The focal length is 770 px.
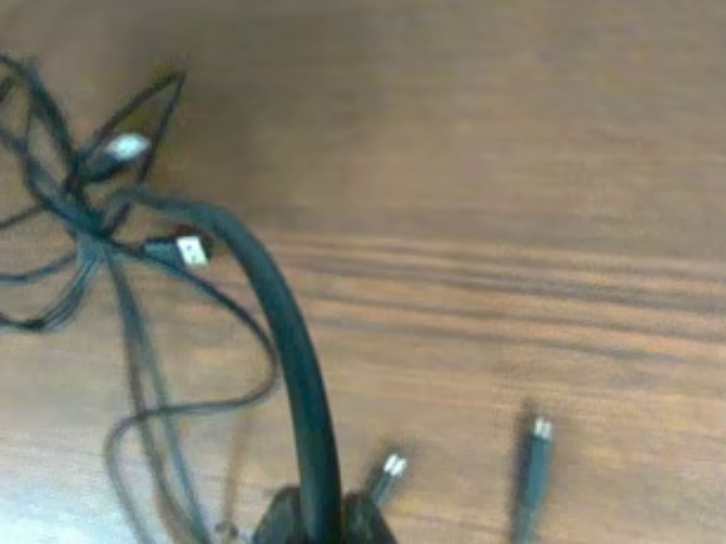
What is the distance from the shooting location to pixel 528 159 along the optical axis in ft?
0.996

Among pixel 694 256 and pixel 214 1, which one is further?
pixel 214 1

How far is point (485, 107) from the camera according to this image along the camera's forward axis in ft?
1.026

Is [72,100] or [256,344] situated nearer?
[256,344]

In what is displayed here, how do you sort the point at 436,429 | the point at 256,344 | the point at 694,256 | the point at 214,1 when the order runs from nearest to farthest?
the point at 694,256 → the point at 436,429 → the point at 256,344 → the point at 214,1

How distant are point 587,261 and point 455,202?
5.7cm

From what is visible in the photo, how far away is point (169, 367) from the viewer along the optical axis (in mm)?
345

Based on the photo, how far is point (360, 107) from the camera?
13.10 inches

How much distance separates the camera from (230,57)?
361 millimetres

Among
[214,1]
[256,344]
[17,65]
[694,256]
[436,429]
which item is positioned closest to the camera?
[694,256]

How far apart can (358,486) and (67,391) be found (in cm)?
15.3

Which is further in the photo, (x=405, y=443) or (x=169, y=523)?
(x=169, y=523)

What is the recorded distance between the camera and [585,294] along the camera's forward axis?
288 millimetres

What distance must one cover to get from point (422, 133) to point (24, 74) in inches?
9.11

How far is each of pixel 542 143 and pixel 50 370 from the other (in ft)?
0.825

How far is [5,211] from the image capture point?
395mm

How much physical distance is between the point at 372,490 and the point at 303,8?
0.215 meters

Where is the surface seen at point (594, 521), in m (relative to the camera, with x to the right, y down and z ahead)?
(0.081, 0.087, 0.275)

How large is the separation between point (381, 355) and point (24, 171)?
221 mm

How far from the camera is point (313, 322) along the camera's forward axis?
324 millimetres

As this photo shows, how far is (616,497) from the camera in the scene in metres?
0.273

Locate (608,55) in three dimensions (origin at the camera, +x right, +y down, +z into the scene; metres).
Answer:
(0.095, -0.084, 0.299)

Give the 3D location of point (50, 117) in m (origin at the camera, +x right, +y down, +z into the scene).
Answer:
(-0.165, -0.082, 0.395)
